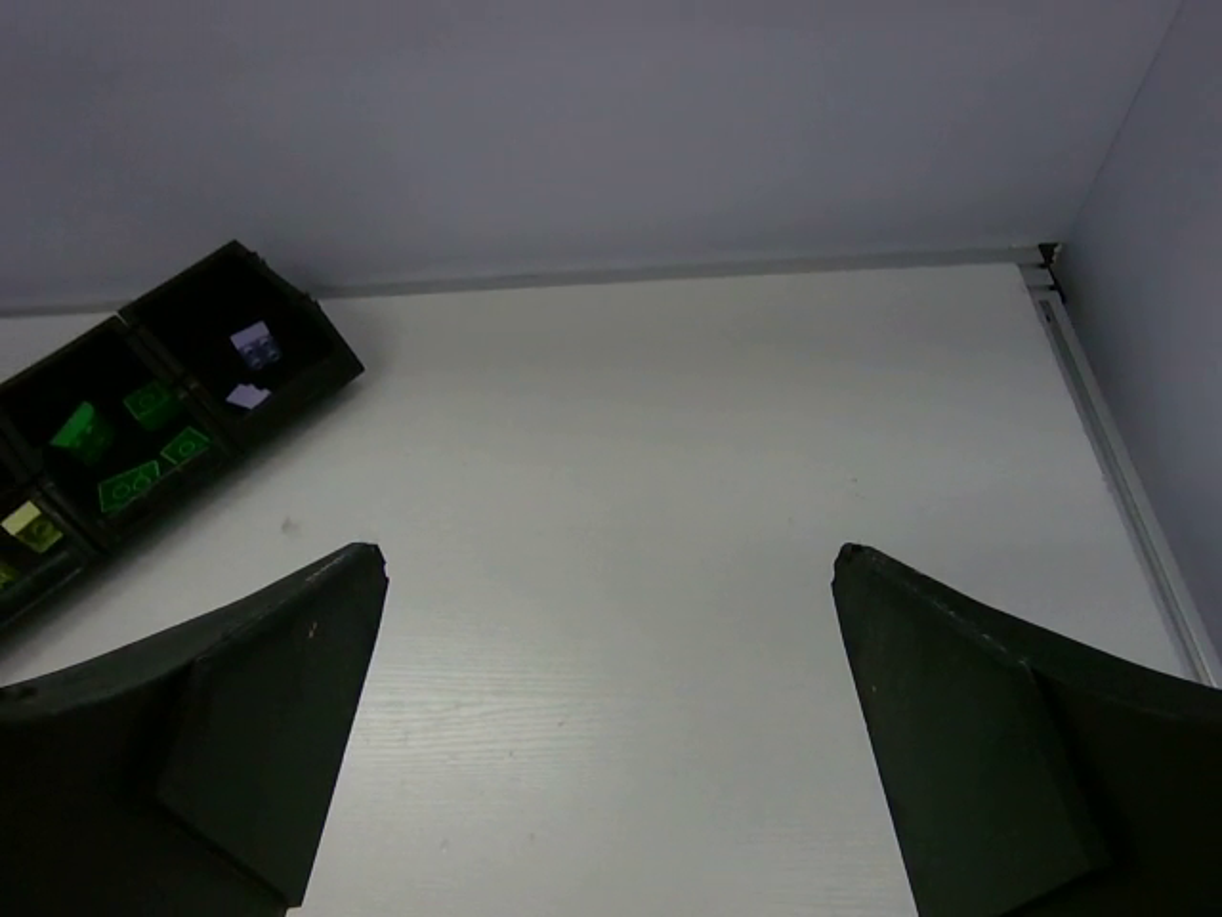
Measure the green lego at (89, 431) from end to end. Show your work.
Real size ≈ 3.8 cm
Edge pixels: (71, 454), (101, 417)
Apparent size = √((101 - 71)² + (454 - 417)²) = 48 px
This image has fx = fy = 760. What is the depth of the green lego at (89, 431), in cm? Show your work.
Distance from the camera = focal length × real size / apparent size = 760 × 3.8 / 48 = 60.2 cm
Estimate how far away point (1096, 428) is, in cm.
57.0
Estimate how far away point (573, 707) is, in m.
0.483
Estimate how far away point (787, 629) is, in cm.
49.8
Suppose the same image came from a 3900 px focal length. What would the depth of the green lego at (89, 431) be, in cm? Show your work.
Distance from the camera = focal length × real size / apparent size = 3900 × 3.8 / 48 = 308.8 cm
